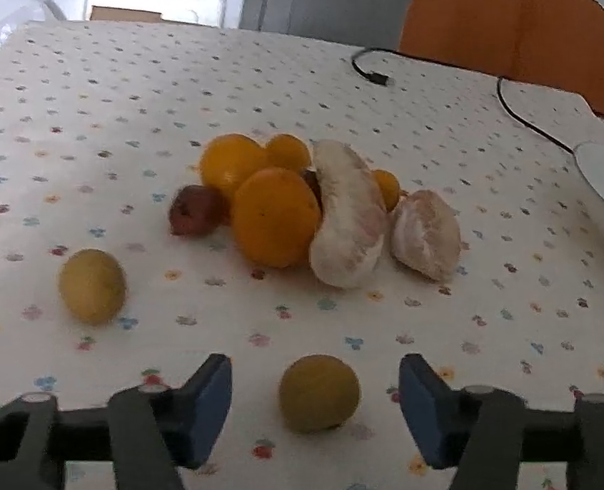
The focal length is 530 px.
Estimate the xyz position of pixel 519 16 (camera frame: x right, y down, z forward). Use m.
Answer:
(0.366, -0.388, 0.790)

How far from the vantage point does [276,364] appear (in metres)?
0.20

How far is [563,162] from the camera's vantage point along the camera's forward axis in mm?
429

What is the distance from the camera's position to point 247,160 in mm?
246

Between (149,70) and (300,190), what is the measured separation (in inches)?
9.83

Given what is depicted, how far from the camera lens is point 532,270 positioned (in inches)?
11.03

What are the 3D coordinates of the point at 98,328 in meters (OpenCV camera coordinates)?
(-0.077, 0.031, 0.189)

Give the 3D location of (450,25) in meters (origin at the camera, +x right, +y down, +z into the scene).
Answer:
(0.221, -0.330, 0.729)

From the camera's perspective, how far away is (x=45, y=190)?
0.25 m

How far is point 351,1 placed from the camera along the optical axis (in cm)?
164.3

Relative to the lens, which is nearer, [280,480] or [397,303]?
[280,480]

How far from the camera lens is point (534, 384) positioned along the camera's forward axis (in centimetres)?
20.8

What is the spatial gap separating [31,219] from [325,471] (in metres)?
0.17

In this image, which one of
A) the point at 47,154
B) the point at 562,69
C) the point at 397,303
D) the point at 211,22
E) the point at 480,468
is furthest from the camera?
the point at 211,22

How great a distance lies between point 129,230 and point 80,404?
0.326 feet

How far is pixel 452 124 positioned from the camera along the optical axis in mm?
440

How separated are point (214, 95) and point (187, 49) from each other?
0.386ft

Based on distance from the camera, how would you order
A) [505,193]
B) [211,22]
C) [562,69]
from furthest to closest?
1. [211,22]
2. [562,69]
3. [505,193]

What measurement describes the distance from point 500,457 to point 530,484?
11.6 centimetres

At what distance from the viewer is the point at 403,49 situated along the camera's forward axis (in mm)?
709

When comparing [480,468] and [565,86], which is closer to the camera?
[480,468]

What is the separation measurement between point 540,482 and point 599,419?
0.10 meters
